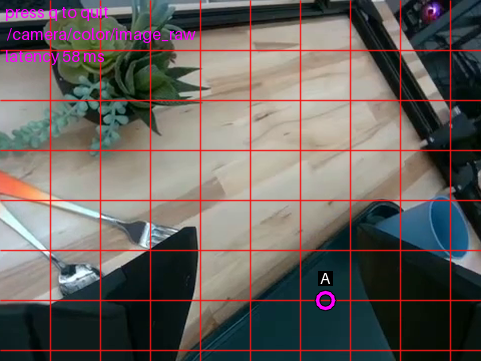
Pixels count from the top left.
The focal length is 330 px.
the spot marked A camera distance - 41.0 cm
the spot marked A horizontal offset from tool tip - right 8.9 cm
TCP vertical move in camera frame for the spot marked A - down
